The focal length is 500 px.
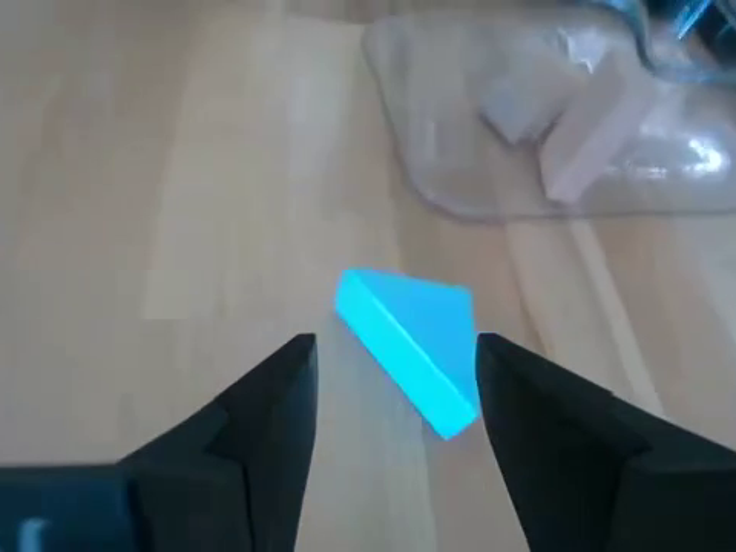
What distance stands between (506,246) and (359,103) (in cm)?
9.8

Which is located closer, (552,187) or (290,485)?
(290,485)

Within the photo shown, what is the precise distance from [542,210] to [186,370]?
0.160 meters

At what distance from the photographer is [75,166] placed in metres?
0.188

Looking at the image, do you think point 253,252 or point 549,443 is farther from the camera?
point 253,252

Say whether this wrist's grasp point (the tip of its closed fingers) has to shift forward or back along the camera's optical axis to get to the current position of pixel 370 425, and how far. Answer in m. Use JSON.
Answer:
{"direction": "forward", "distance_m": 0.046}

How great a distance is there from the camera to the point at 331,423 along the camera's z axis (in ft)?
0.505

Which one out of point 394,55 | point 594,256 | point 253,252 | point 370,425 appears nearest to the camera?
point 370,425

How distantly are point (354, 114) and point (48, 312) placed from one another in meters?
0.150

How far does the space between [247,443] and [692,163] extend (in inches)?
11.03

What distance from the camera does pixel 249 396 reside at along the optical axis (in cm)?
7.3

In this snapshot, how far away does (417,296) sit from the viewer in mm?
159

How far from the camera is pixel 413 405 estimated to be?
0.162m

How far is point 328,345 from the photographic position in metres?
0.168

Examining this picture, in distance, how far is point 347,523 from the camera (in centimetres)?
14.0

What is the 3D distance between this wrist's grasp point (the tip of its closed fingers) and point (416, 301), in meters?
0.050

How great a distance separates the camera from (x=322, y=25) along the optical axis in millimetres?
264

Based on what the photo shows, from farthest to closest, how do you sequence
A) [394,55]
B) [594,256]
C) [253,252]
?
[394,55] → [594,256] → [253,252]

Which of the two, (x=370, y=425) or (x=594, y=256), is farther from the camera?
(x=594, y=256)

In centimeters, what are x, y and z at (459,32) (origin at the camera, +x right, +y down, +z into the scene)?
(5.2, -13.9, 28.3)

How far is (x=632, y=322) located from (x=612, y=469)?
5.97 inches

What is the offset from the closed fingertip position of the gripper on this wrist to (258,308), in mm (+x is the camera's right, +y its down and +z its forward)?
(-46, -7, 61)

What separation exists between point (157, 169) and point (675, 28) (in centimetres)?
34.5

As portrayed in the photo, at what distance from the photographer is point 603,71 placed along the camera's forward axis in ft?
0.646

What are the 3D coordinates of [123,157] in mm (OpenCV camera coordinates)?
(-97, -47, 194)

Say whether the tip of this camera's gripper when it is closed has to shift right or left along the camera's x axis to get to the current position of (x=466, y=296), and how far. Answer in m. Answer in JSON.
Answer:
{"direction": "right", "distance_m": 0.024}

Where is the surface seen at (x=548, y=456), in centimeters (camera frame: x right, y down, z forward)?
(2.8, 2.8, 7.8)
